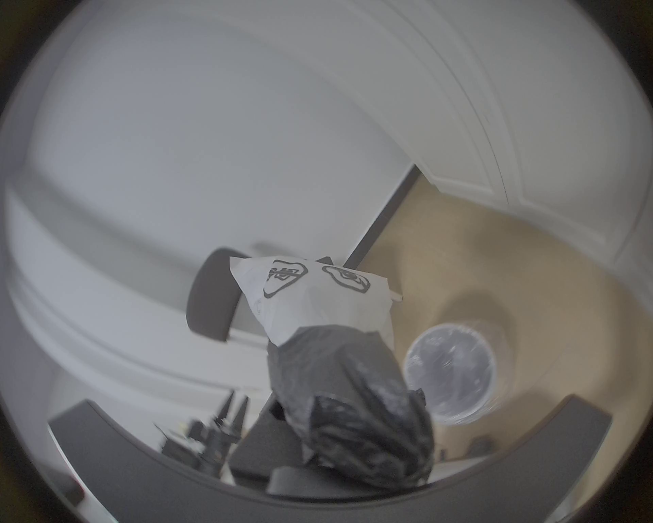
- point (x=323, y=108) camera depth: 63.6 centimeters
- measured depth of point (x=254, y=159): 67.9 centimeters
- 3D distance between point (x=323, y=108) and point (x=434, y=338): 96.7 centimeters
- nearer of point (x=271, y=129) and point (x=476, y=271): Point (x=476, y=271)
